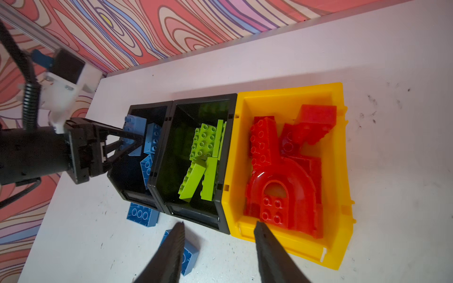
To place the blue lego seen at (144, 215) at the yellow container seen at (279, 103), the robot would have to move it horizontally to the right in the image.
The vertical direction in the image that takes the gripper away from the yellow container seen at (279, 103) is down.
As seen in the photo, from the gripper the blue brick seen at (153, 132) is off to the left.
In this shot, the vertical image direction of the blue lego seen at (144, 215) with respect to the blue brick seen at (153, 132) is down.
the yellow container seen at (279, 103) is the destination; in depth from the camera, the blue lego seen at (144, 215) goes closer
